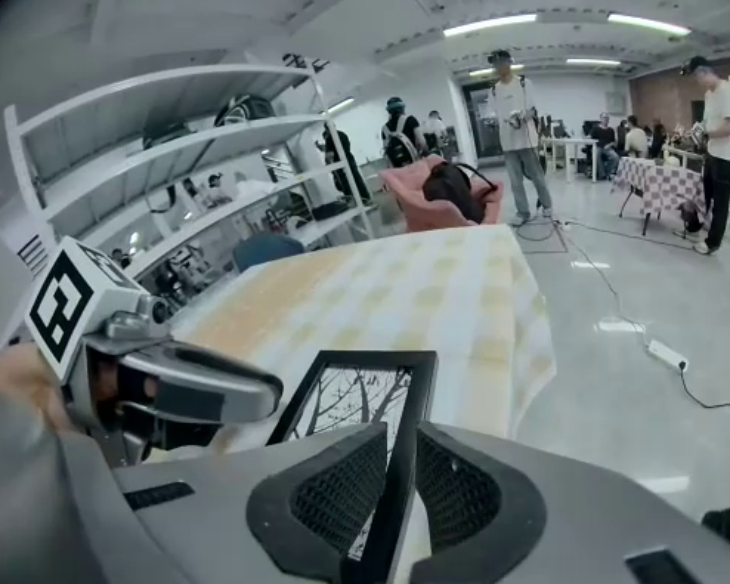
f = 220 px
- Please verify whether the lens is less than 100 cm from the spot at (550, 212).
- No
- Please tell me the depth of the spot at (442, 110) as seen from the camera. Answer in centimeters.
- Approximately 356.7 cm
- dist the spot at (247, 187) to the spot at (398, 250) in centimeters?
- Approximately 127.1 cm
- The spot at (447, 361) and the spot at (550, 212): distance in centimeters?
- Approximately 281.8 cm
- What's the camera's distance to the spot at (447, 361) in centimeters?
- Approximately 16.2 cm
